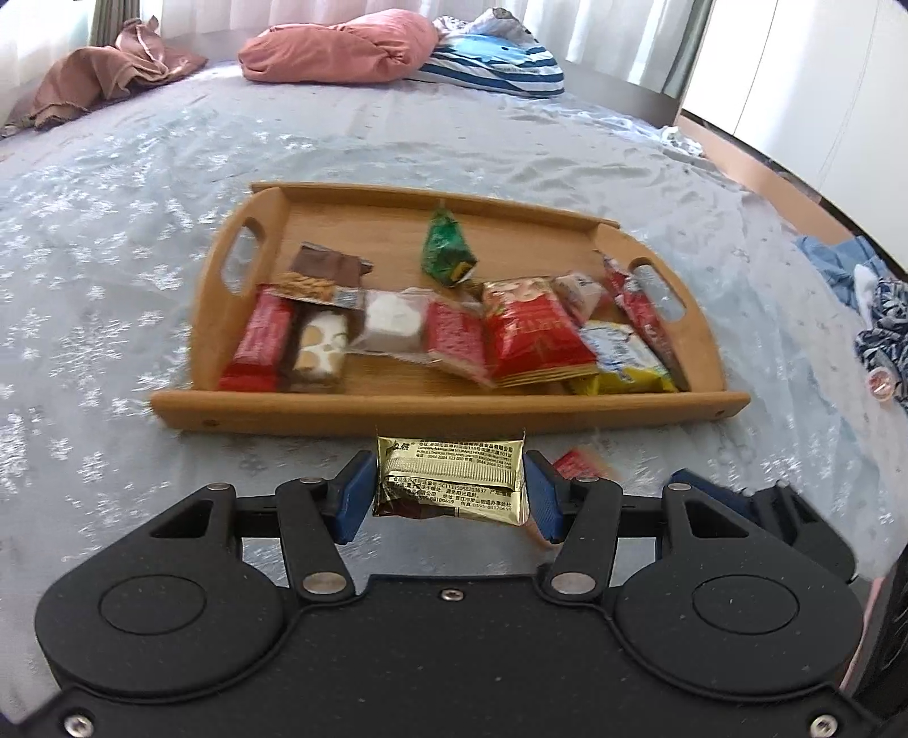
If both were identical tools, which would look smaller to this wrist camera, the gold-wrapped snack at (x=450, y=476) or the green packet at (x=448, y=246)?
A. the green packet
B. the gold-wrapped snack
A
In image pixel coordinates, with x growing rightward, does the gold-wrapped snack at (x=450, y=476) have a larger x value than the yellow packet at (x=621, y=360)?
A. yes
B. no
B
